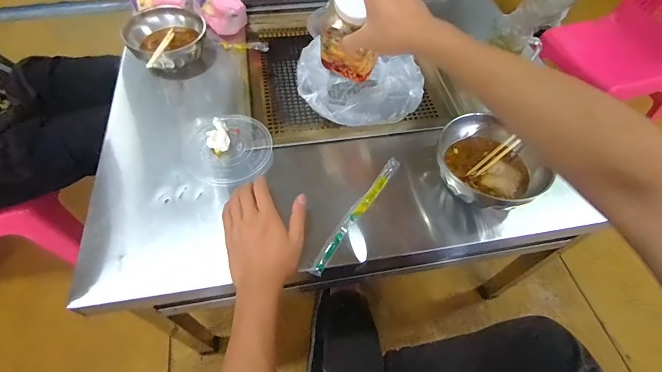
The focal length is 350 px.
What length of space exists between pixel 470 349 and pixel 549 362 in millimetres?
144

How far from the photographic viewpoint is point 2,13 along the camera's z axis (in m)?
1.581

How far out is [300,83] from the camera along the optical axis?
2.089 feet

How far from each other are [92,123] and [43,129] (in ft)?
0.266

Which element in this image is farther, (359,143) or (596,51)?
(596,51)

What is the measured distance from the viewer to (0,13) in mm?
1577

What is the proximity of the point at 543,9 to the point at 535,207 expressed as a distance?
1.076 metres

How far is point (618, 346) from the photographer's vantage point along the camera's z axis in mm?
916

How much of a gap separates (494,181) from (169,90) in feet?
2.067

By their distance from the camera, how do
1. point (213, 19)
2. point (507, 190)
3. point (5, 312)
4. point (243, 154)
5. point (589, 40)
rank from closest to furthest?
point (507, 190) → point (243, 154) → point (213, 19) → point (5, 312) → point (589, 40)

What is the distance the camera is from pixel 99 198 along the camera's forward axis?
530 millimetres

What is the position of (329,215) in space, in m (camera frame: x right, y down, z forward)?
(-0.002, 0.049, 0.580)

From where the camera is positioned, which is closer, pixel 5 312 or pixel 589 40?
pixel 5 312

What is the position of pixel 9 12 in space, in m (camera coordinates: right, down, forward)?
(-1.479, -0.798, 1.607)

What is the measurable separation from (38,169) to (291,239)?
1.813ft

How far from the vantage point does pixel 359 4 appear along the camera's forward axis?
47.0 cm

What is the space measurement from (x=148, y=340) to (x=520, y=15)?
72.56 inches

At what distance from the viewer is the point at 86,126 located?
28.08 inches

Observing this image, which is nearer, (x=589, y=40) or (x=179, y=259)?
(x=179, y=259)

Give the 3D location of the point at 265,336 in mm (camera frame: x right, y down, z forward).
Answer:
(-71, 162, 378)

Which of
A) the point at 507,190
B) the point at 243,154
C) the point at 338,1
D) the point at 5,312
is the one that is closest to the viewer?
the point at 338,1

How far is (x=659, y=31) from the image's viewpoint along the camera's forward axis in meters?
1.124

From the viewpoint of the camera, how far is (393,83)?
63.8cm
